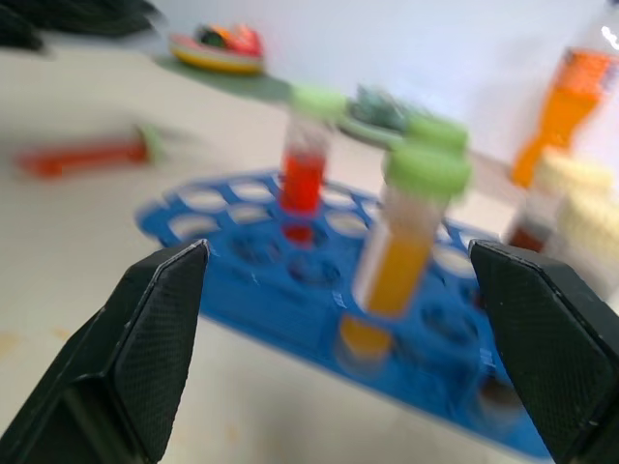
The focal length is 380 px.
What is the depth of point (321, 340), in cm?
19.3
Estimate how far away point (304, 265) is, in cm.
20.8
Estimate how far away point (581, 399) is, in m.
0.062
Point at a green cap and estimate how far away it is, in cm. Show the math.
Pixel: (427, 169)
Opposite edges: (386, 158), (467, 181)
Size in pixels = sqrt((467 - 386)^2 + (181 - 158)^2) = 84 px
Physical size: about 3.3 cm
Depth = focal length * physical size / size in pixels = 380 * 3.3 / 84 = 14.9 cm
